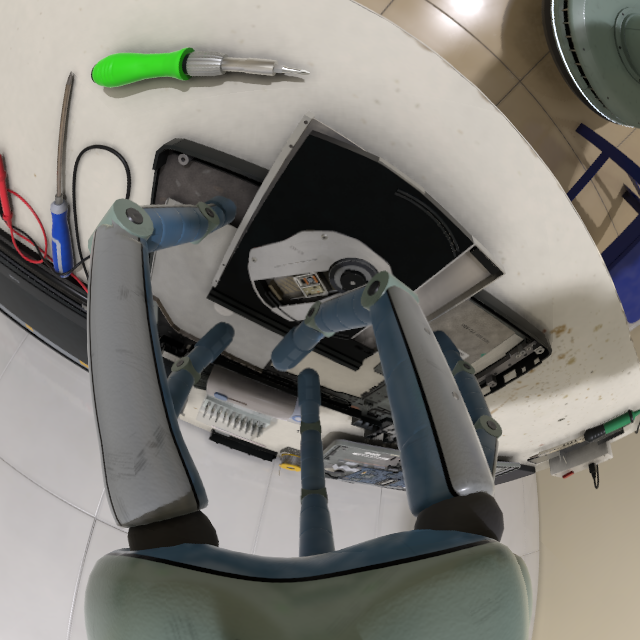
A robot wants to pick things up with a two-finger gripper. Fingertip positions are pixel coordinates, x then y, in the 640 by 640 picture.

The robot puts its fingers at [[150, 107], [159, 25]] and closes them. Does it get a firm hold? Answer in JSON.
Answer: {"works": true}

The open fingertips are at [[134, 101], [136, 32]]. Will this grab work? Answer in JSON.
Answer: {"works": true}

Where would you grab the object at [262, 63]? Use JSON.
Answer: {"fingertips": [[190, 96], [193, 29]]}

